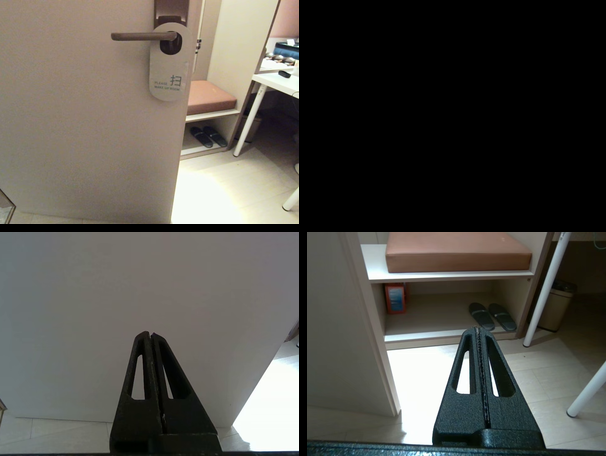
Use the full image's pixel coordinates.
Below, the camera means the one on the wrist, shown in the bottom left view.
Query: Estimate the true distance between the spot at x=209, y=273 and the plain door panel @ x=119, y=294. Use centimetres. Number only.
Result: 20.4
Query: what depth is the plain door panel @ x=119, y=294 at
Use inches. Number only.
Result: 18.7
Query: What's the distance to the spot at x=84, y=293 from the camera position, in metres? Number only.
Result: 0.471
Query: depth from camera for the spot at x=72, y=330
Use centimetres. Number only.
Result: 54.1
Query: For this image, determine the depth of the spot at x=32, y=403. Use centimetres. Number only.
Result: 77.7
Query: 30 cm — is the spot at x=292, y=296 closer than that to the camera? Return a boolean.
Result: false
